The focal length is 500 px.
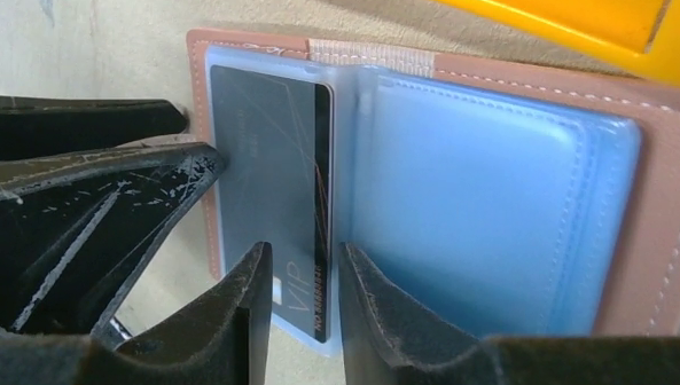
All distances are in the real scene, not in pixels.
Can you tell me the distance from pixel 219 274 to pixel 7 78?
0.757 ft

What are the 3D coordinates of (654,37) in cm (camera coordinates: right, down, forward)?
(4.0, -2.0, 6.5)

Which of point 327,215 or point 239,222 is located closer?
point 327,215

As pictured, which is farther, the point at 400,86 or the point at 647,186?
the point at 400,86

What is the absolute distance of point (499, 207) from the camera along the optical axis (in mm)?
115

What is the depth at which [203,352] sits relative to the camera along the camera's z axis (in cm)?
6.5

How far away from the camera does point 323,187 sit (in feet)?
0.479

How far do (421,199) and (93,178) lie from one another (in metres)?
0.093

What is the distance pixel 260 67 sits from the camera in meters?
0.151

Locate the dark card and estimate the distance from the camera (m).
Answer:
(267, 151), 0.159 m

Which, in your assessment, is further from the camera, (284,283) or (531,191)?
(284,283)

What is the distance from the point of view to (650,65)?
0.224 feet

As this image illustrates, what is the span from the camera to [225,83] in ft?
0.540

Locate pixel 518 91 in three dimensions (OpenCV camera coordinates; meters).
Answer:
(0.038, -0.022, 0.108)

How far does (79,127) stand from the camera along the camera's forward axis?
17.2 centimetres

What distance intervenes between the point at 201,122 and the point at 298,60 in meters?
0.056

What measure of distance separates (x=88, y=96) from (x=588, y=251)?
0.779 feet

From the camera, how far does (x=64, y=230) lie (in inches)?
5.58
